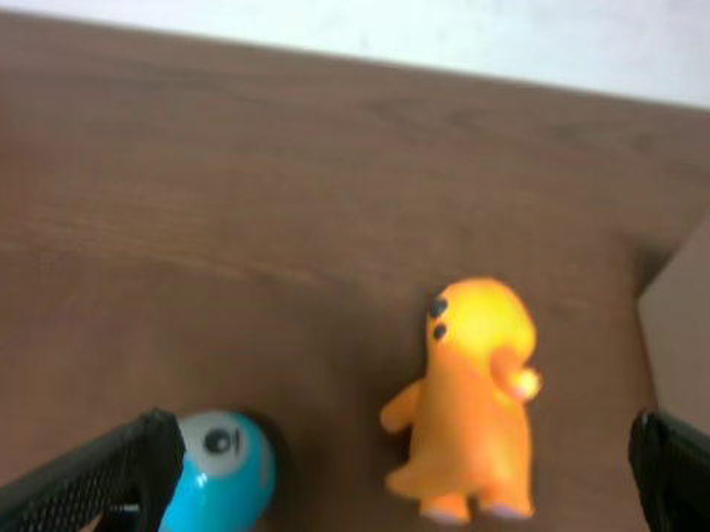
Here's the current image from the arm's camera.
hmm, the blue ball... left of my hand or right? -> Left
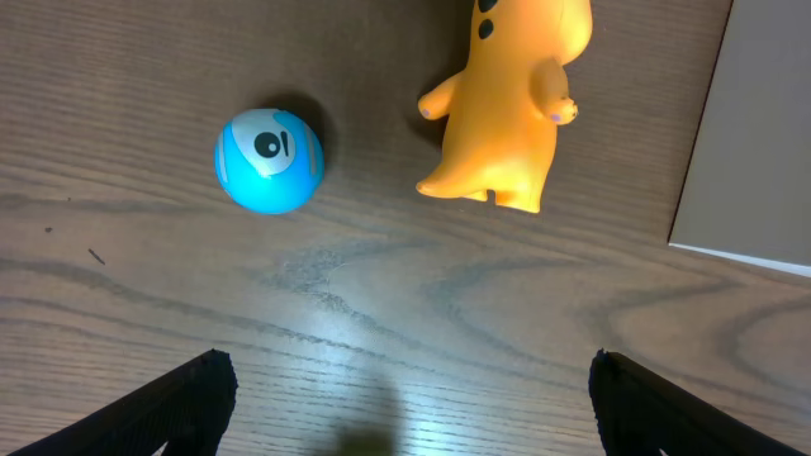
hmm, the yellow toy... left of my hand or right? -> Right
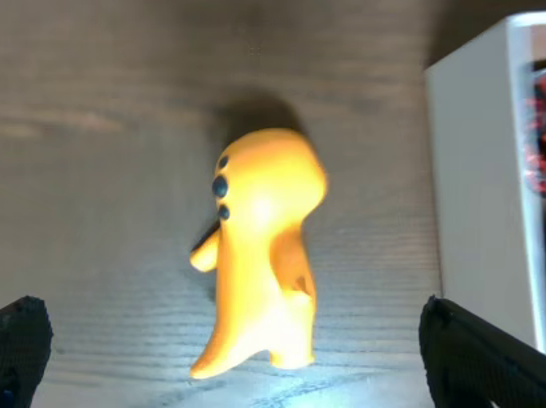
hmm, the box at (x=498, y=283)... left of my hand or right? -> Right
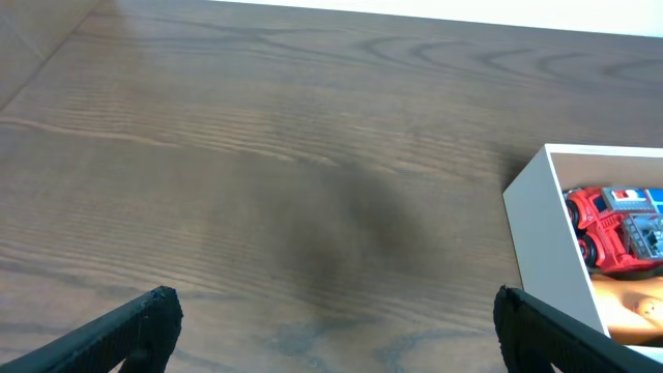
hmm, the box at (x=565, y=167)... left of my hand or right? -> Right
